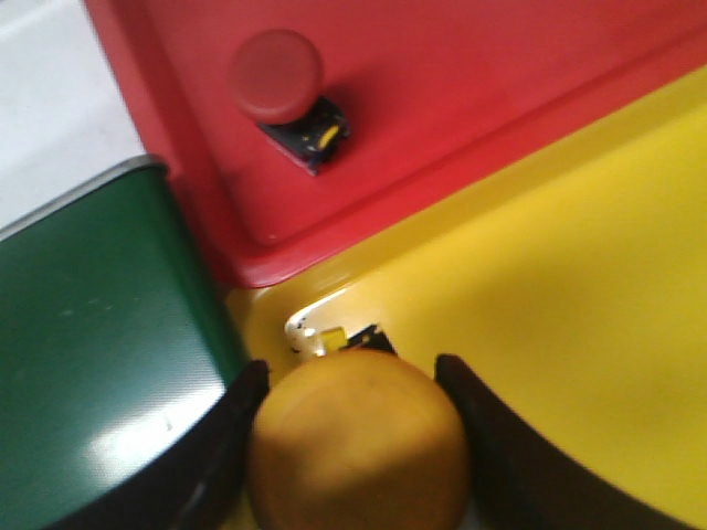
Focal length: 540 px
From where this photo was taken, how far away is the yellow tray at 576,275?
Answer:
26.1 cm.
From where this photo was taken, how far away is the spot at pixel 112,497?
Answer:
6.8 cm.
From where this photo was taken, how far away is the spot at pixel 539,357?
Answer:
25.7 cm.
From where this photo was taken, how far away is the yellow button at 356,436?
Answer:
8.5 cm.
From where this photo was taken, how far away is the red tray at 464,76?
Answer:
27.9 cm.
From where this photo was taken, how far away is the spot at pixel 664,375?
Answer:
25.0 cm.
